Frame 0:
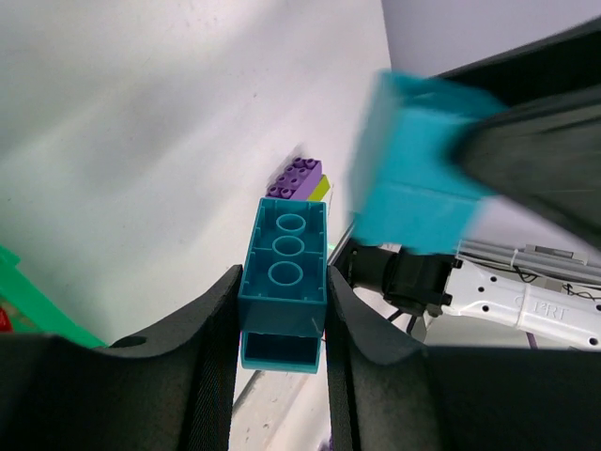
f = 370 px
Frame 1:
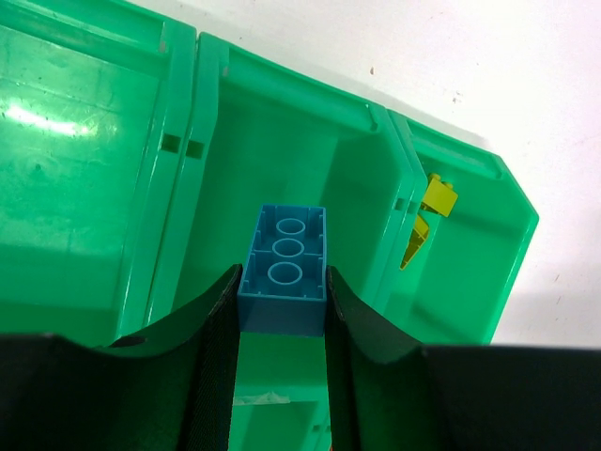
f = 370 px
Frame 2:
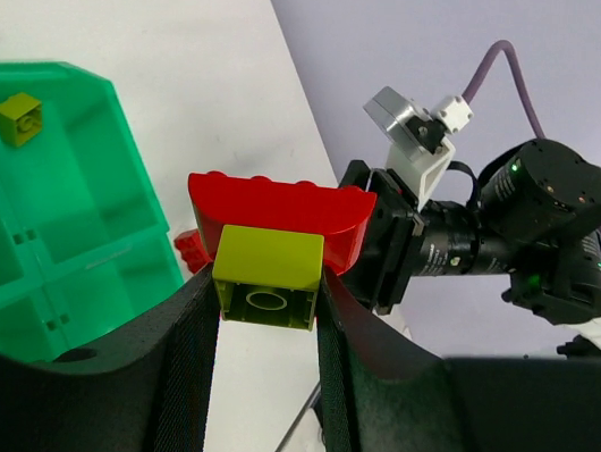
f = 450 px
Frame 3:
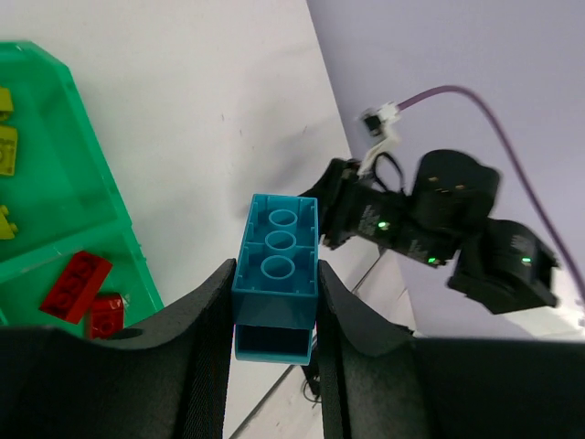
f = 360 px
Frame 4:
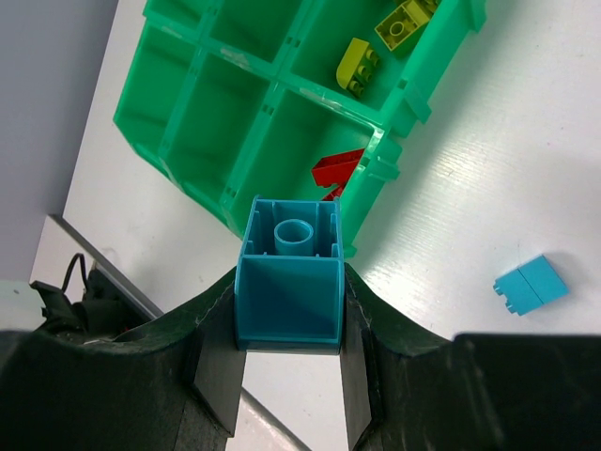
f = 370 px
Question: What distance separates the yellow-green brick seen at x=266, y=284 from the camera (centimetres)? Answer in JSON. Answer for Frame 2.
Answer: {"answer_cm": 12.7}

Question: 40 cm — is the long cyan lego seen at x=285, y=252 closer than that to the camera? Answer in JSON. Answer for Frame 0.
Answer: {"answer": true}

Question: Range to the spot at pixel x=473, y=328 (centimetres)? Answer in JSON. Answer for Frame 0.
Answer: {"answer_cm": 72.4}

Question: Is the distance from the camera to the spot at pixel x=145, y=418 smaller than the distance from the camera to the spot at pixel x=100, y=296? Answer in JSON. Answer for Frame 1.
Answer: {"answer": true}

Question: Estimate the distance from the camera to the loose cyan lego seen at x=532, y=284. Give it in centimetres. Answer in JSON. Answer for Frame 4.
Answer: {"answer_cm": 27.5}

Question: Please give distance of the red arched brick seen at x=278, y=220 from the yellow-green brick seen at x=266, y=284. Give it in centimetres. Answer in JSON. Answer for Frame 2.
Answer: {"answer_cm": 2.2}

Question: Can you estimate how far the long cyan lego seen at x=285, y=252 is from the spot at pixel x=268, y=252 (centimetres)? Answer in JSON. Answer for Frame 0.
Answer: {"answer_cm": 1.2}

